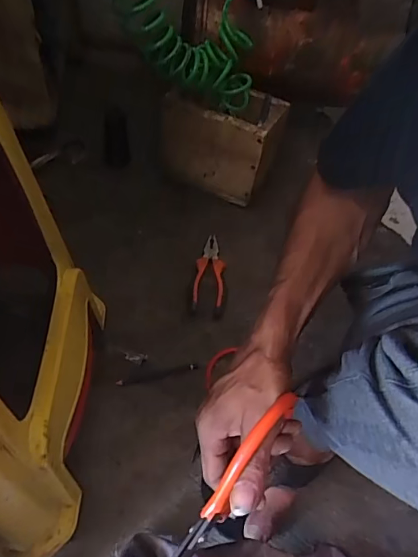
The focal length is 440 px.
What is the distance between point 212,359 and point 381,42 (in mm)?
691

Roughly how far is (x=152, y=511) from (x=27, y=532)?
143mm

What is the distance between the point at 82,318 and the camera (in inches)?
21.09

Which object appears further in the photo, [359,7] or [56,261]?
[359,7]

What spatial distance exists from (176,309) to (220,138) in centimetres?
31.6

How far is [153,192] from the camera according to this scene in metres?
0.826

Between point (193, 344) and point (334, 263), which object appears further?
point (193, 344)

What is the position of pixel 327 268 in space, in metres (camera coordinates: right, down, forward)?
(0.110, -0.009, 0.406)

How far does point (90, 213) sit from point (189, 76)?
0.280 metres

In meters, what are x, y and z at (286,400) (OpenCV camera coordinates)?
(0.058, 0.091, 0.326)

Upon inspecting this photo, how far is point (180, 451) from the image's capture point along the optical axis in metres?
0.573

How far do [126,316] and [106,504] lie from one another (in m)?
0.261

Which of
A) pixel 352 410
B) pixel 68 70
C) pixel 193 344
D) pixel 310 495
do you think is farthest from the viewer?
pixel 68 70

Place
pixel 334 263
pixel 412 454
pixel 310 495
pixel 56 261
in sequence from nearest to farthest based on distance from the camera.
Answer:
pixel 412 454
pixel 334 263
pixel 56 261
pixel 310 495

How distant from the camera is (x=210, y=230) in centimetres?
80.8

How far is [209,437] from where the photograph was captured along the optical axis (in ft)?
1.131

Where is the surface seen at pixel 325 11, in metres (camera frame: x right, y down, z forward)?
(0.224, -0.515, 0.841)

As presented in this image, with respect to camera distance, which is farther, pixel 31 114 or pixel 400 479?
pixel 31 114

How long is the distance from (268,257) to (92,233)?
0.316 meters

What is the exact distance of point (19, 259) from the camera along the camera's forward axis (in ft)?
2.243

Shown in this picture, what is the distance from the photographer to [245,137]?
0.760 metres

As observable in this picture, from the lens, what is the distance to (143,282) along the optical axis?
0.717 m

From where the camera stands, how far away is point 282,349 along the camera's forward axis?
0.355m
